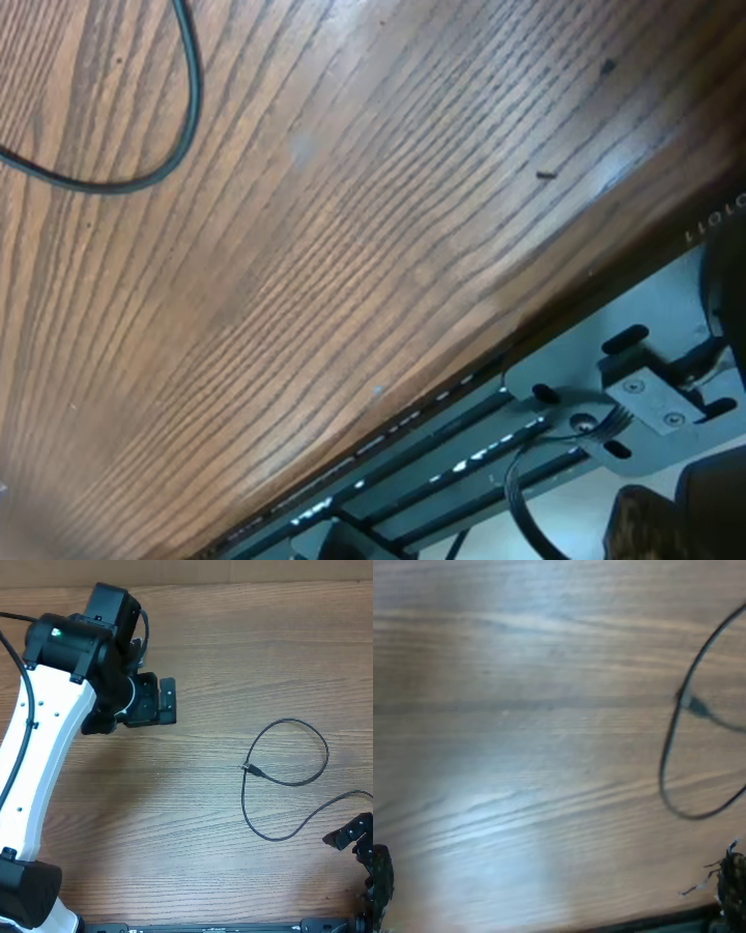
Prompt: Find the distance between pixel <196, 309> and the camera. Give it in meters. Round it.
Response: Approximately 0.29m

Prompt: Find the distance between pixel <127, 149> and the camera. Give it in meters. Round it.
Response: Approximately 0.25m

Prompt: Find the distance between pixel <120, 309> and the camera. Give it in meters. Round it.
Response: Approximately 0.30m

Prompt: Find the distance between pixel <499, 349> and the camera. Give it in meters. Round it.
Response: Approximately 0.23m

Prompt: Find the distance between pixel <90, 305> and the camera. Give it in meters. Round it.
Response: Approximately 0.31m

